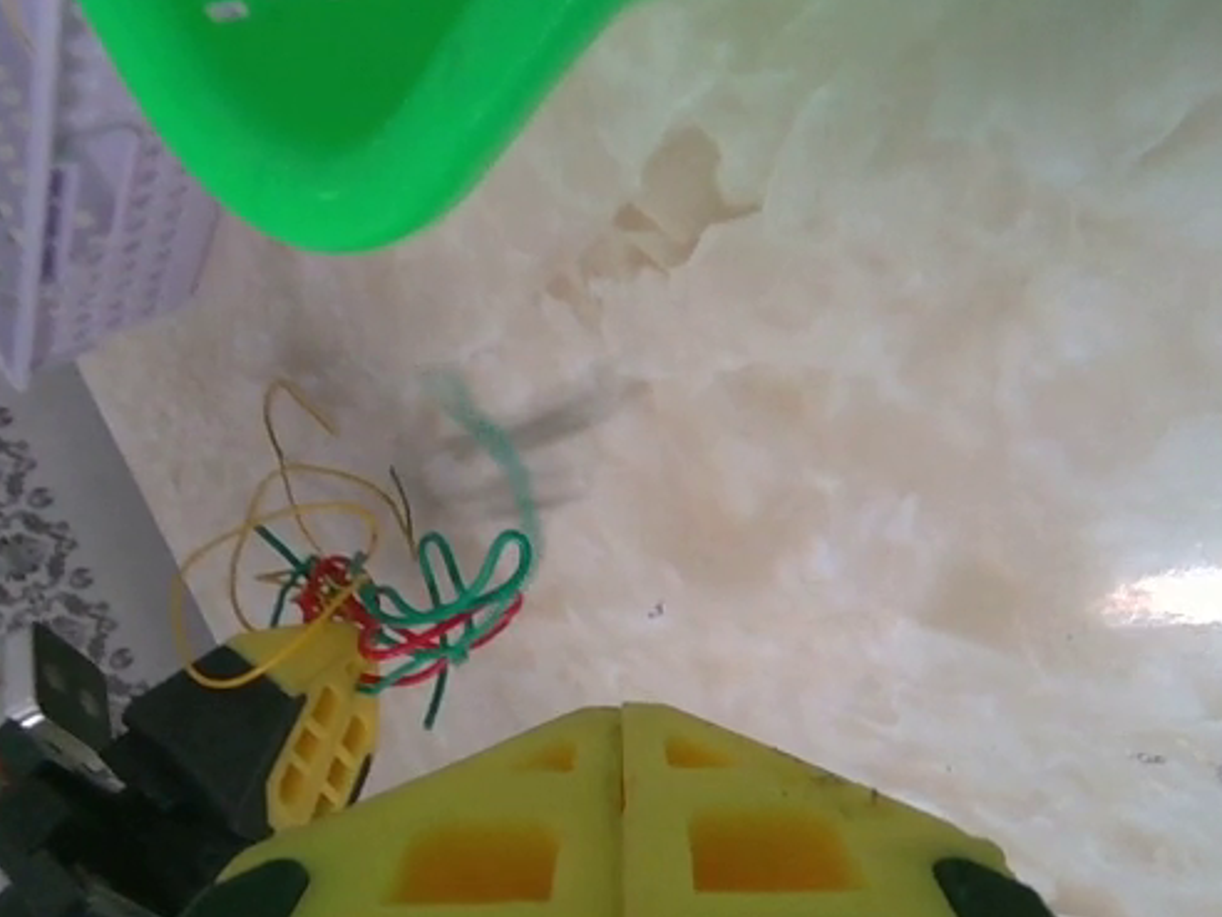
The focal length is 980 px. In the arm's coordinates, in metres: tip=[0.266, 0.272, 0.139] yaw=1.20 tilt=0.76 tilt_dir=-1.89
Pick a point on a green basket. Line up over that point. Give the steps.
Green basket: at (319, 3)
Where the gripper would land: (1111, 336)
Offset right in the picture ~ -0.143 m
Offset up in the picture ~ 0.052 m
Picture right, in the arm's axes = (cos(yaw), sin(yaw)) = (cos(1.20), sin(1.20)) = (0.362, 0.932)
Picture up, in the arm's axes = (-sin(yaw), cos(yaw)) = (-0.932, 0.362)
Move = offset right * picture right + offset up * picture up = -0.143 * (0.362, 0.932) + 0.052 * (-0.932, 0.362) = (-0.100, -0.114) m
New position = tip + move = (0.266, 0.272) + (-0.100, -0.114) = (0.166, 0.158) m
Distance to move = sqrt((-0.100)**2 + (-0.114)**2) = 0.152 m
Lined up before the move (within 0.02 m)? 0.152 >= 0.02, so no
